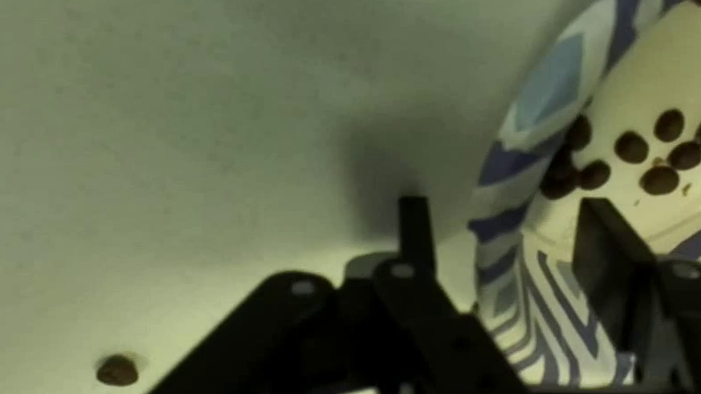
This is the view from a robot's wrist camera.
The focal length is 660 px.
### Please report the distance between the lens and the spot at pixel (374, 150). Reply in plain English.
Roughly 15.6 centimetres from the viewpoint.

### How far into the scene is the spot at pixel (494, 389), counting from the camera? Reply in plain English.
About 8.7 centimetres.

### How much distance separates the camera from the spot at pixel (669, 41)? Reply in plain English.
16.3 centimetres or so.

### Compared with the spot at pixel (567, 247), is the loose bean seen at (118, 370) closer to the camera?
yes

### Depth order question: does the spot at pixel (565, 101) come after the spot at pixel (466, 283) going away from the camera?
no

### What is the distance between the camera and the spot at pixel (619, 30)? Reply in plain English.
Roughly 11.2 centimetres from the viewpoint.

